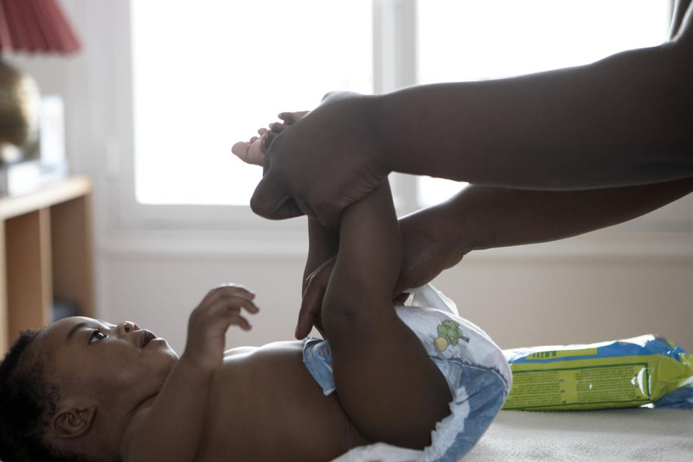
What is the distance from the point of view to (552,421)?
1259 millimetres

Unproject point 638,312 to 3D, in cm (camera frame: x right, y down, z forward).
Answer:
(81, 23, 253)

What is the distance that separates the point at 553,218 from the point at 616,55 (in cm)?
37

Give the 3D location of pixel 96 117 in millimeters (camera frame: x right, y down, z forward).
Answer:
(-732, -332, 2637)

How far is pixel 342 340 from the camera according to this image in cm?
101

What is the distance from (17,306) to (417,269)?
1.52 m

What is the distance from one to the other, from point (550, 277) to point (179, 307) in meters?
1.06

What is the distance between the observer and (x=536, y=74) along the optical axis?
0.71 meters

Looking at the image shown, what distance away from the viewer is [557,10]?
2.52m

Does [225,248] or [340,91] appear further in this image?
[225,248]

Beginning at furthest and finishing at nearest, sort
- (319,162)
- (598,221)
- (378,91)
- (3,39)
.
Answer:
(378,91)
(3,39)
(598,221)
(319,162)

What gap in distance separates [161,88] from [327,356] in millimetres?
1720

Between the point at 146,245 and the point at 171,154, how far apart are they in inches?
11.0

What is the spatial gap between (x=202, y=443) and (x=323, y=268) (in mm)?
247

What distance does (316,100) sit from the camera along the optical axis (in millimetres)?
2659

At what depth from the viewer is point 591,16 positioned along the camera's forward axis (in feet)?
8.28

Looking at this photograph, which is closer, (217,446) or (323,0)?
(217,446)

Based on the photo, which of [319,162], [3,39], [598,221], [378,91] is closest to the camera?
[319,162]

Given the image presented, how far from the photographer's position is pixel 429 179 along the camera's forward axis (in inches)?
101

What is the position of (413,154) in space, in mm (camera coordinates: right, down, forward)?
(55, -63, 748)

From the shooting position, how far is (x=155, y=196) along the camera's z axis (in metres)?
2.68

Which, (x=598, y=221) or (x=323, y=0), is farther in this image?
(x=323, y=0)

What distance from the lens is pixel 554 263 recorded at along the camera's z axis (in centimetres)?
253
